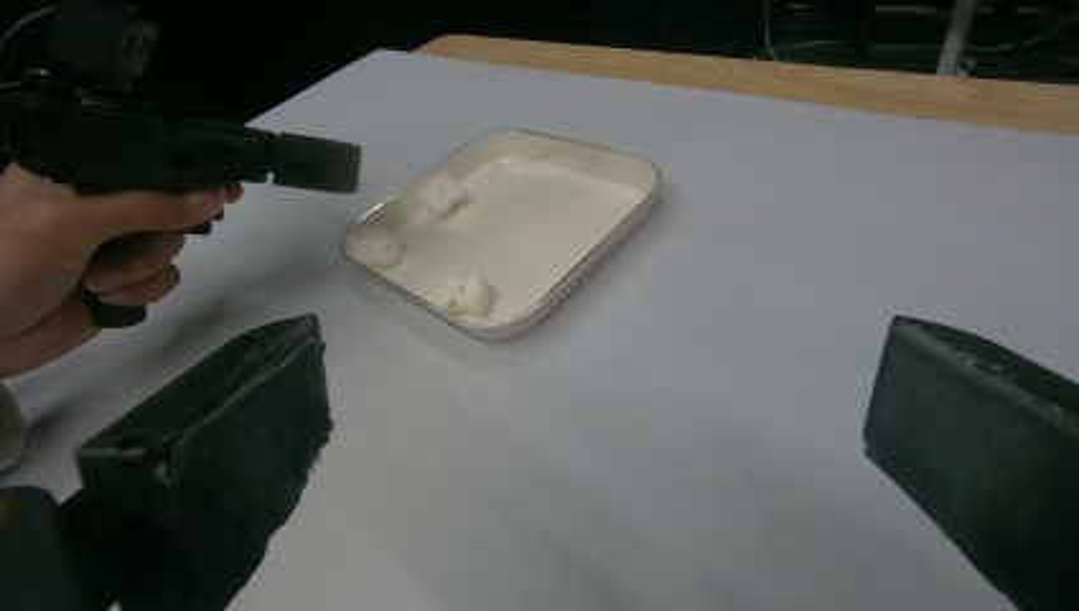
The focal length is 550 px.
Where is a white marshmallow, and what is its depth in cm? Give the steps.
Location: (466, 288)
Opposite edges: (442, 291), (490, 296)
Apparent size = sqrt((490 - 442)^2 + (296 - 291)^2) = 48 px
Actual size ≈ 2.4 cm
Distance = focal length * actual size / apparent size = 550 * 2.4 / 48 = 27.5 cm
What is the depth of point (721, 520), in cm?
18.6
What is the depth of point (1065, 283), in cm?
22.1
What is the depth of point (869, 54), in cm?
150.1
